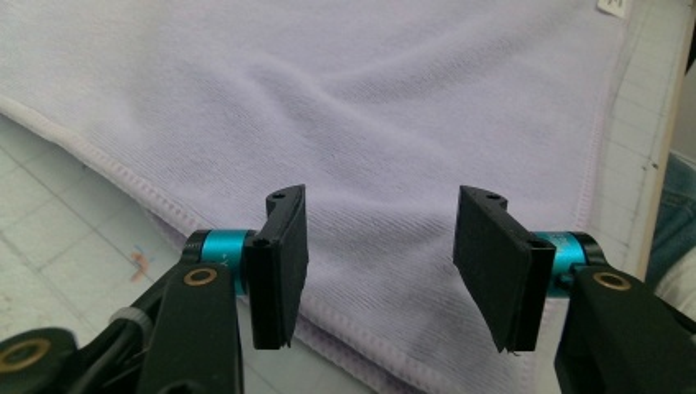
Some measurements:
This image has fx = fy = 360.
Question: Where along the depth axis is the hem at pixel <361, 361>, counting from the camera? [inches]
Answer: 4

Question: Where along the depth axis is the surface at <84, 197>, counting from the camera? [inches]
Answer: 5

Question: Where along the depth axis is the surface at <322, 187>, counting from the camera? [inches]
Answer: 6

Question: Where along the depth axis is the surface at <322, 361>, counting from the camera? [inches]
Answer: 4

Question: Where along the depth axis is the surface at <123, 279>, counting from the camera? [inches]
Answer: 5

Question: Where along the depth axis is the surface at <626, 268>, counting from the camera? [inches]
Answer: 5

